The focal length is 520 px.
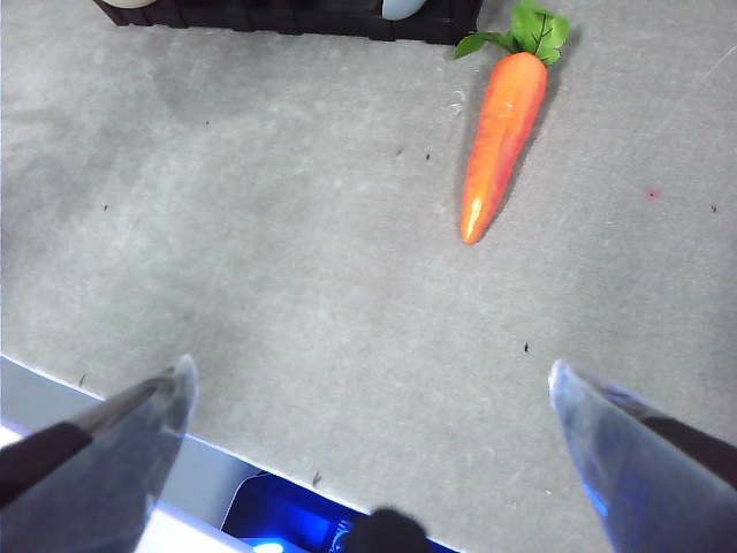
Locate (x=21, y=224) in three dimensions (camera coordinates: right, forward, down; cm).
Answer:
(-34.5, 50.4, -4.9)

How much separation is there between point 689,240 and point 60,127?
0.578 m

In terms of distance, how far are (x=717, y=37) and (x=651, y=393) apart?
0.261 meters

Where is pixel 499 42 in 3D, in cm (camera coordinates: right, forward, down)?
(9.1, 39.3, -17.6)

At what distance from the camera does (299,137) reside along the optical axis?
44.5 centimetres

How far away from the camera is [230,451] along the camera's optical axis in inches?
14.58

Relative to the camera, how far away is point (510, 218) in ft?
1.215

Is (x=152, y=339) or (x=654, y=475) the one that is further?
(x=152, y=339)

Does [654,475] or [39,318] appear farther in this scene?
[39,318]

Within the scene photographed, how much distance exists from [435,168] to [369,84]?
0.347 ft

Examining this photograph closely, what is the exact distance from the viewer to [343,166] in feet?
1.388

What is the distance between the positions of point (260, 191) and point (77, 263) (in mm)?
182

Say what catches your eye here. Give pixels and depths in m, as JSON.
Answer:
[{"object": "carrot", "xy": [501, 143], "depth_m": 0.361}]

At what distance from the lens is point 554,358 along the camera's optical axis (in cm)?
33.1

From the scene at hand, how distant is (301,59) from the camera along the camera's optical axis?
0.475 metres

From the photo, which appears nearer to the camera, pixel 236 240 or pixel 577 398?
pixel 577 398

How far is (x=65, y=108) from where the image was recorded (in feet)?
1.788

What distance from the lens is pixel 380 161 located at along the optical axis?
41.5cm
